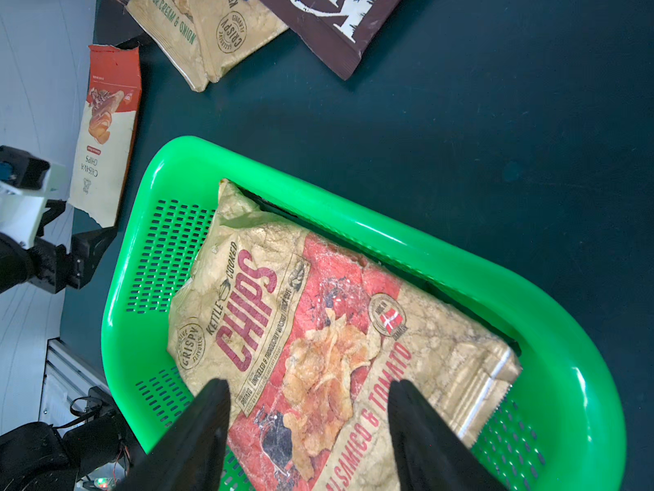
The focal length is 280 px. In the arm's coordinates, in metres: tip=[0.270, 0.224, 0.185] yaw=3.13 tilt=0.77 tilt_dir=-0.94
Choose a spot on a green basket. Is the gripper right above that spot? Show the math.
Green basket: pixel (369, 229)
Spot straight below the gripper: (385, 337)
Offset right in the picture ≈ 0.002 m
Offset up in the picture ≈ 0.064 m
Picture right, in the arm's axes = (cos(yaw), sin(yaw)) = (cos(3.13), sin(3.13)) = (-1.000, 0.012)
Picture up, in the arm's axes = (-sin(yaw), cos(yaw)) = (-0.012, -1.000)
Move = offset right · picture right + offset up · picture up = 0.002 · (-1.000, 0.012) + 0.064 · (-0.012, -1.000) = (-0.003, -0.064) m
Target = tip + move = (0.270, 0.224) + (-0.003, -0.064) = (0.267, 0.160) m
Distance to move = √((-0.003)² + (-0.064)²) = 0.064 m
Lined up (within 0.02 m)? 0.064 ≥ 0.02, so no
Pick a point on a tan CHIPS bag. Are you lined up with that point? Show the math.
Tan CHIPS bag: pixel (305, 323)
Spot straight below the gripper: (385, 337)
Offset right in the picture ≈ -0.068 m
Offset up in the picture ≈ 0.001 m
Picture right, in the arm's axes = (cos(yaw), sin(yaw)) = (cos(3.13), sin(3.13)) = (-1.000, 0.012)
Picture up, in the arm's axes = (-sin(yaw), cos(yaw)) = (-0.012, -1.000)
Move = offset right · picture right + offset up · picture up = -0.068 · (-1.000, 0.012) + 0.001 · (-0.012, -1.000) = (0.068, -0.002) m
Target = tip + move = (0.270, 0.224) + (0.068, -0.002) = (0.338, 0.222) m
Distance to move = √(0.068² + (-0.002)²) = 0.068 m
Lined up (within 0.02 m)? 0.068 ≥ 0.02, so no
